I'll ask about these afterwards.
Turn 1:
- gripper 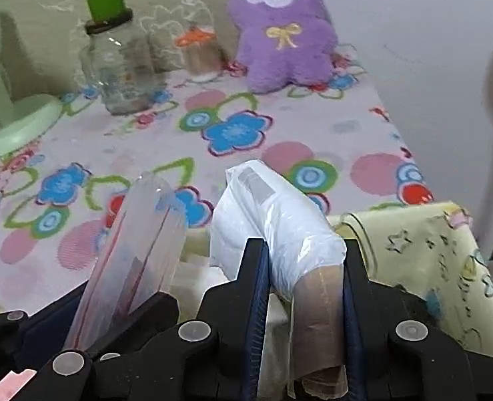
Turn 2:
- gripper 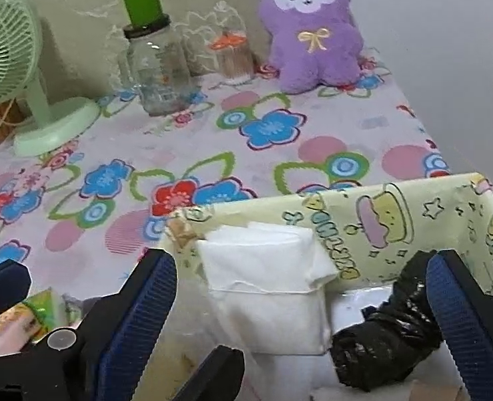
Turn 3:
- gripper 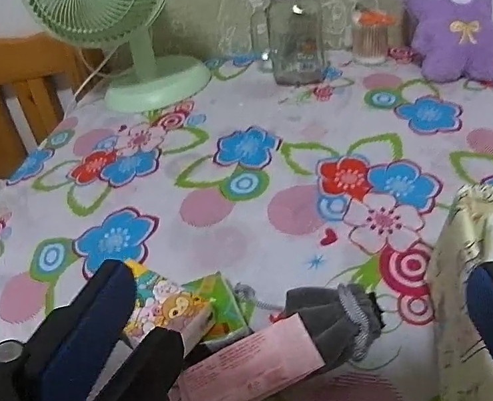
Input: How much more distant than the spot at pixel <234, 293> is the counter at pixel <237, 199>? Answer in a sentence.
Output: Relative to the camera, the counter at pixel <237, 199> is deeper than the spot at pixel <234, 293> by 8.2 centimeters.
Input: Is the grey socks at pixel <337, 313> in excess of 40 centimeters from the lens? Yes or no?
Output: No.
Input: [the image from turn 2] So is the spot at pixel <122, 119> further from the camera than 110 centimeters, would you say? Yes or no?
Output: No.
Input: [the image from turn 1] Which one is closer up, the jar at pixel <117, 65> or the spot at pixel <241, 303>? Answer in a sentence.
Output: Between the jar at pixel <117, 65> and the spot at pixel <241, 303>, the one that comes first in depth is the spot at pixel <241, 303>.
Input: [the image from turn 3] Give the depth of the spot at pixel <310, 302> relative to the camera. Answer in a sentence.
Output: The z-distance from the camera to the spot at pixel <310, 302> is 24.9 centimeters.
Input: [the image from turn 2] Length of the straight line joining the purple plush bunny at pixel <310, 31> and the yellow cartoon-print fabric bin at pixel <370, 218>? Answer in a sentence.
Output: The 3D distance between the purple plush bunny at pixel <310, 31> and the yellow cartoon-print fabric bin at pixel <370, 218> comes to 38.3 centimeters.
